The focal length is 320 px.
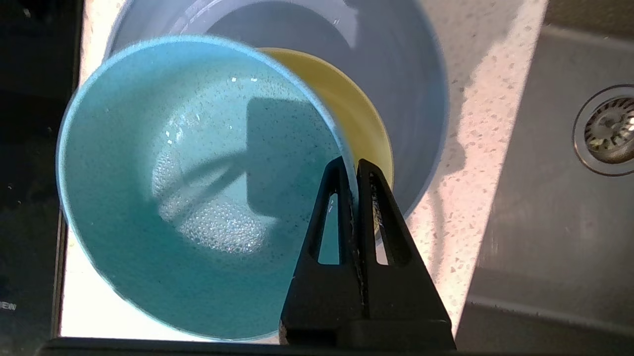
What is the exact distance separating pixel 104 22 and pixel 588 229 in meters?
0.593

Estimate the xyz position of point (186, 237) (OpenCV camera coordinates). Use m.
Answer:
(-0.065, 0.027, 0.161)

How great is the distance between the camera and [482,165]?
8.57 inches

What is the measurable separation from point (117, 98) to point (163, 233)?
65 millimetres

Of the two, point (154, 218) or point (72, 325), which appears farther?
point (72, 325)

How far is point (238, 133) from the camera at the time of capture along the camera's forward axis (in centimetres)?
15.4

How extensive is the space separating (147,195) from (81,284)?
0.128 m

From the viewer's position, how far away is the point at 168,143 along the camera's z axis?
0.517 ft

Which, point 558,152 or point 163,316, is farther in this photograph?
point 558,152

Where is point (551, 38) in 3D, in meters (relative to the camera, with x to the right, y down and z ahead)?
(0.294, -0.182, 0.400)

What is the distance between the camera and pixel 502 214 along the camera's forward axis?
44.9cm

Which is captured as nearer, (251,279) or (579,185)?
(251,279)

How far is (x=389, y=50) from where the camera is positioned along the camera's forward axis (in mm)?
197

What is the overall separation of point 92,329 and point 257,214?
0.579 ft

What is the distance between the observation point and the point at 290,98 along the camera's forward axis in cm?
14.4

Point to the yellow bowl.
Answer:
(356, 114)

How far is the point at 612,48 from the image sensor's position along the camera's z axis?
39.9 centimetres

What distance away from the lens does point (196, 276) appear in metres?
0.151
